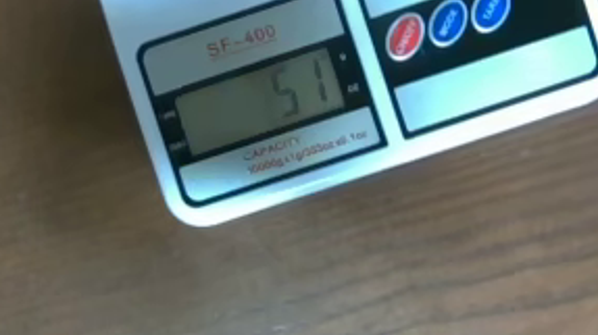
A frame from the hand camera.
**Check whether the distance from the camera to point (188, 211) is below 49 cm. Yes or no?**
Yes

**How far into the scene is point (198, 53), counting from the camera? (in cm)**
21.6 cm

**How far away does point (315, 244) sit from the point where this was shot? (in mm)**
233 mm

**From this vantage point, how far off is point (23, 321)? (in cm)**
22.0 cm

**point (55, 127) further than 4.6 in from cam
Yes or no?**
Yes

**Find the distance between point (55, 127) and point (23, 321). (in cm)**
6.8 cm

